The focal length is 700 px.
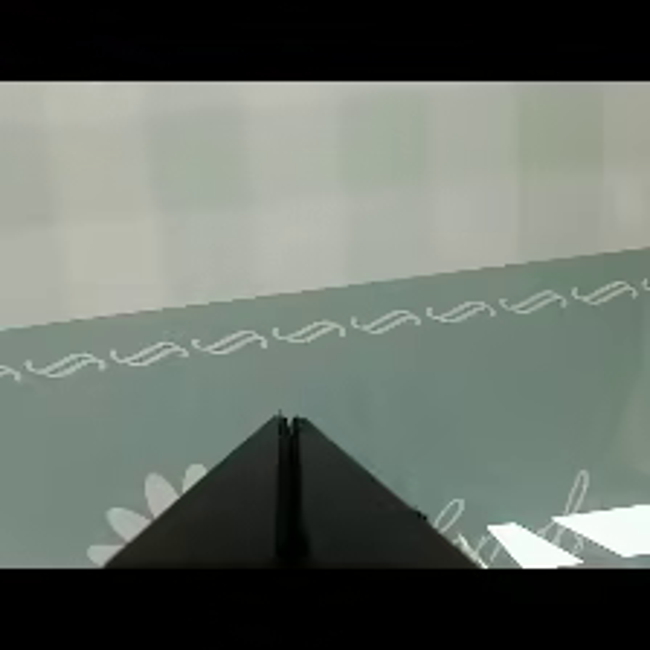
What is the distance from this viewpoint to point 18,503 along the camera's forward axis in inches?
12.31

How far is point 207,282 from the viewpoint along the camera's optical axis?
30.6cm

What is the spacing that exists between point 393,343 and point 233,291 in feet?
0.26

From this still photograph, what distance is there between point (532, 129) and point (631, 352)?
0.398 feet

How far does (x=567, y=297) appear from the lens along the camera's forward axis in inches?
13.13

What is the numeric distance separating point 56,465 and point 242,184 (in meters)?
0.15

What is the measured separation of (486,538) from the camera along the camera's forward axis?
353 millimetres

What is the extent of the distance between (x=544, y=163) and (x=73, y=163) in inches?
8.16

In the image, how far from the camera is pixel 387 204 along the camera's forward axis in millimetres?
311

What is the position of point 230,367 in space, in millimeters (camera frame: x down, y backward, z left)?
(14, -315, 32)

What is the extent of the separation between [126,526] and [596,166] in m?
0.27

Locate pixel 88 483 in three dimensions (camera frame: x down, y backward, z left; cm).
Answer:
(6.7, -31.6, 9.7)

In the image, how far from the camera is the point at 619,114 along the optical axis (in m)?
0.32

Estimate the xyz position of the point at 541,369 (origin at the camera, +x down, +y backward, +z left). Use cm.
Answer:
(1.6, -33.9, -11.6)

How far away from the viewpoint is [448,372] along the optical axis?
33.2cm

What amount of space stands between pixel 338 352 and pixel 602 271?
133mm

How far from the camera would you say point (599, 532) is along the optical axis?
1.190 ft

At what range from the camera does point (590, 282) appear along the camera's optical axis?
334mm
